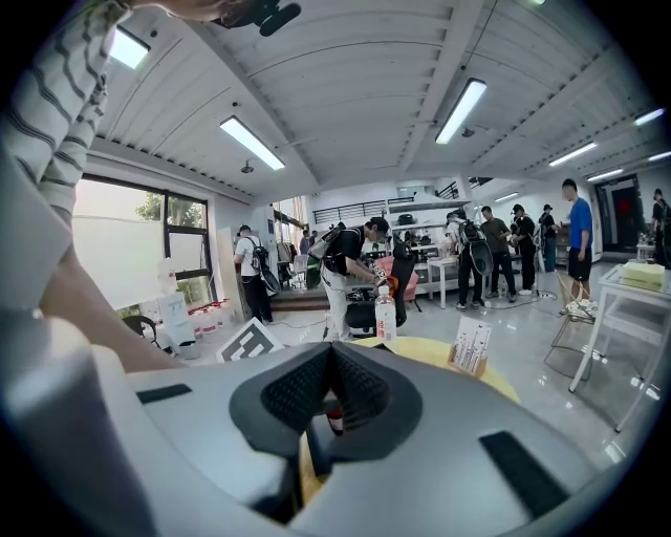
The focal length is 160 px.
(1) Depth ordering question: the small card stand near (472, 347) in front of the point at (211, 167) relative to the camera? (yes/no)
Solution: yes
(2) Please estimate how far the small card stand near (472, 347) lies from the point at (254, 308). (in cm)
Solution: 284.5 cm
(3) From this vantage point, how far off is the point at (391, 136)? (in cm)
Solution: 211.1 cm
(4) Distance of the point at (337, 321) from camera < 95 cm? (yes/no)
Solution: no
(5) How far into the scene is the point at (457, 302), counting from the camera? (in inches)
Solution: 87.9 in
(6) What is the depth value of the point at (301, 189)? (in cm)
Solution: 344.1 cm
